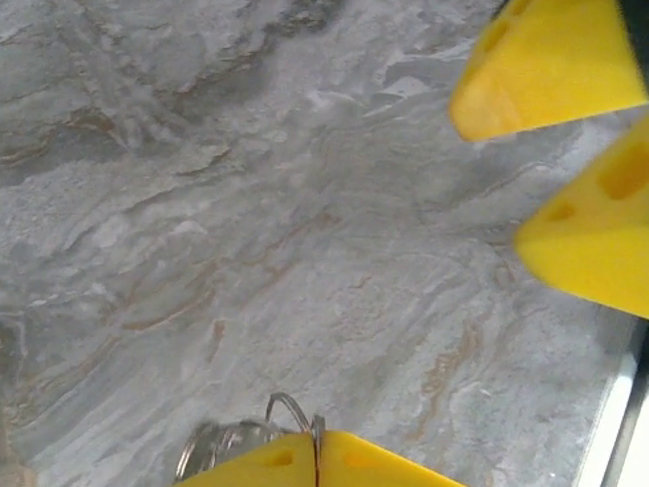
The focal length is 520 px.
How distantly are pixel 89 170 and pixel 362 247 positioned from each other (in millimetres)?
176

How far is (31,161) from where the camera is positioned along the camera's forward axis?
0.318 meters

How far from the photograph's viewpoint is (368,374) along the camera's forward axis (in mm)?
277

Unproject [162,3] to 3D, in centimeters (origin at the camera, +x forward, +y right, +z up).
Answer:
(40.6, -12.6, 18.6)

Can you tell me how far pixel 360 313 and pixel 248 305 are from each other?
6.3 centimetres

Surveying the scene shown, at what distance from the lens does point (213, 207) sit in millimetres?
318

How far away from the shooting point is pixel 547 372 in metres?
0.292

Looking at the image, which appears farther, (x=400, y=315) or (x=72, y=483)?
(x=400, y=315)

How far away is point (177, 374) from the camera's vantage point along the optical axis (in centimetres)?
26.3

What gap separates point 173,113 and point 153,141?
27 mm

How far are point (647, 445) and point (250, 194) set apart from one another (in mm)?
265

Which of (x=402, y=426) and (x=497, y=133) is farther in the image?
(x=402, y=426)

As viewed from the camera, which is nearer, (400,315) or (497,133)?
(497,133)

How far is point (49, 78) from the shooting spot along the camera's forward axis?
353 millimetres

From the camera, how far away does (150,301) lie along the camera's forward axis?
0.281m

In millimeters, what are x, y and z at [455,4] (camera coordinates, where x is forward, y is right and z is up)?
(454, 111, 202)

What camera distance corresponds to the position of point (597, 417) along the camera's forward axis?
0.925 ft

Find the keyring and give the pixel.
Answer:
(275,418)
